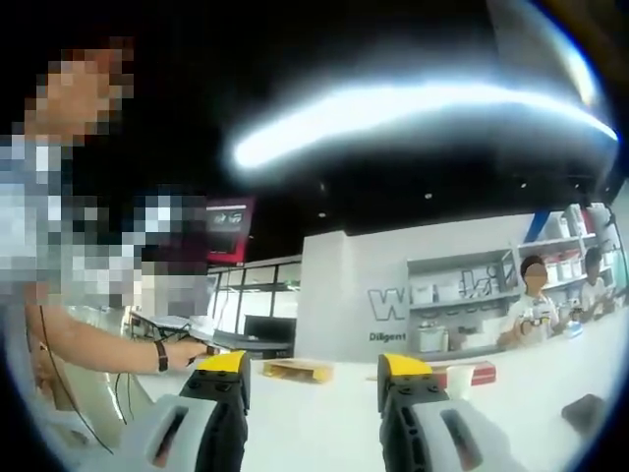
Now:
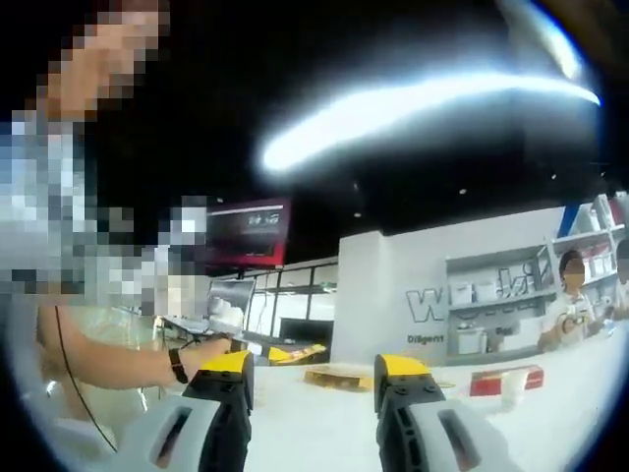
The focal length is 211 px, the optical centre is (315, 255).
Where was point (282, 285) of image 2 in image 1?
[247, 283]
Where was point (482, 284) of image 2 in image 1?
[443, 285]
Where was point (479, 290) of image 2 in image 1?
[440, 291]
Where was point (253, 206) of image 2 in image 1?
[217, 204]
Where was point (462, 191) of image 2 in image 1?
[427, 195]
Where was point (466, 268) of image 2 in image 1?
[428, 270]
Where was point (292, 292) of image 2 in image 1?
[256, 289]
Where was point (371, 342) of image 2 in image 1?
[334, 339]
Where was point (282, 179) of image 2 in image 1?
[252, 177]
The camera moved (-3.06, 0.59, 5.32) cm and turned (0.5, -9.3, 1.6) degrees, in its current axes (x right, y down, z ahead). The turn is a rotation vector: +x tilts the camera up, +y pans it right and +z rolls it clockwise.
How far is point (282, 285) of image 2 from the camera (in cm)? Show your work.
In image 1: (247, 283)
Lens distortion: small
Without the rotation = (247, 283) rotated by (-0.5, 9.3, -1.6) degrees = (284, 285)
Shift in x = 284 - 282 = 2 px, too small to triangulate
Estimated depth: about 488.2 cm
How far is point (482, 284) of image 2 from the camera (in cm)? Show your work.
In image 1: (443, 285)
Lens distortion: too large to triangulate
Estimated depth: about 181.4 cm
